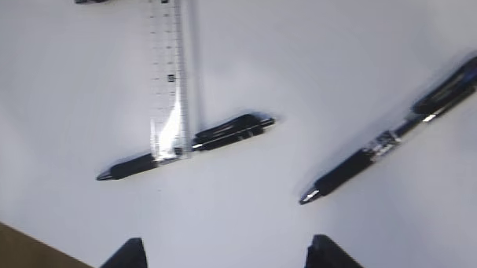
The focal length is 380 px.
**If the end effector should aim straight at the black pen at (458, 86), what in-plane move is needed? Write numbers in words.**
Right thirteen centimetres / up two centimetres

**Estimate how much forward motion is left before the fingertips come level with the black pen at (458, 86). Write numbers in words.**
Eleven centimetres

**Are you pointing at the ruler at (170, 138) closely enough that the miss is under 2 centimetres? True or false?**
False

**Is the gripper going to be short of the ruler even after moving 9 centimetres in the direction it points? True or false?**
True

